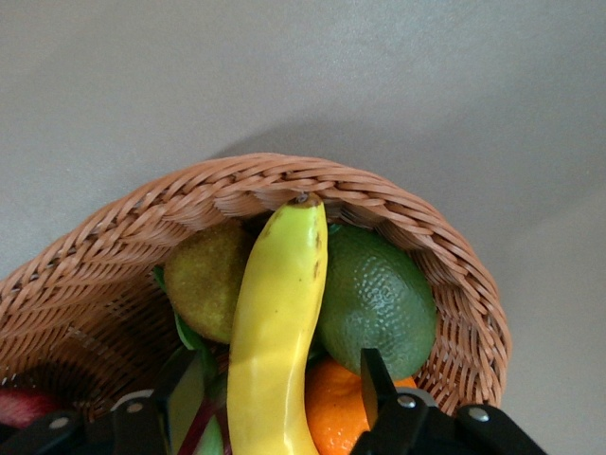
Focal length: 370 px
- Checking: how far is the spot at pixel [199, 339] from my camera right now, in inches?
- 7.9 in
- Checking: how far is the brownish pear-like fruit at [209, 280] from my camera right now, in inches?
- 7.3 in
- Checking: how far is the banana at [274, 351] from my camera right now, in inches?
- 6.1 in
- Checking: how far is the spot at pixel [511, 26] from my camera right now, in inches?
- 8.1 in
- Checking: how far is the spot at pixel [27, 215] from my camera right now, in inches?
- 8.9 in
- Checking: how far is the spot at pixel [399, 368] from my camera right now, in inches?
- 7.2 in
